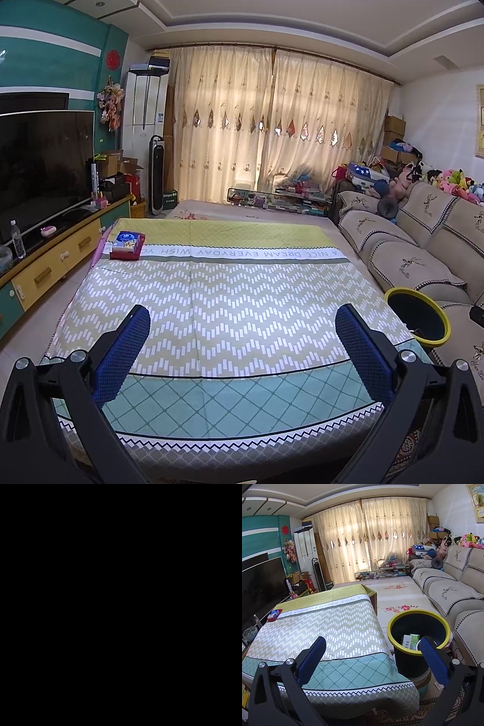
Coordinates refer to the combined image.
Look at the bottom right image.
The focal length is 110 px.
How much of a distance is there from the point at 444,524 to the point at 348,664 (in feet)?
9.928

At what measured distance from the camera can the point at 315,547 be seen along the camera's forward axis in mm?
2400

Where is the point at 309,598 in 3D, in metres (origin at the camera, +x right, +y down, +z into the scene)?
(-0.322, -0.039, 0.636)

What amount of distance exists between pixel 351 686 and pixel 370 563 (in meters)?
3.022

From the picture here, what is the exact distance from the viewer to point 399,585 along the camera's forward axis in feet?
6.571

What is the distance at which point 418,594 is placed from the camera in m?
1.590

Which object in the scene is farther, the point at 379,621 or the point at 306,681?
the point at 379,621

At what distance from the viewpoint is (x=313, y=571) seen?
2521 millimetres

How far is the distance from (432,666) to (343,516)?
3.243 m

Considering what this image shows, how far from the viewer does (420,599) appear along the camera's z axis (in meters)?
1.436

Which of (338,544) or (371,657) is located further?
(338,544)

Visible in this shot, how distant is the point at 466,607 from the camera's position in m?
0.677

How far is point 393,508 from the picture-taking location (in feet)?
6.543

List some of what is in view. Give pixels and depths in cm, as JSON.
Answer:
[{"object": "black yellow-rimmed bin", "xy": [418, 631], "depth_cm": 46.8}]

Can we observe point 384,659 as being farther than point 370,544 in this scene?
No

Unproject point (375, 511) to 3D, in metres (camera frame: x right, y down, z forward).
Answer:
(0.257, -2.316, 2.108)

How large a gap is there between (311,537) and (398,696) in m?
3.089

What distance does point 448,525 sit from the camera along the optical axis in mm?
1448
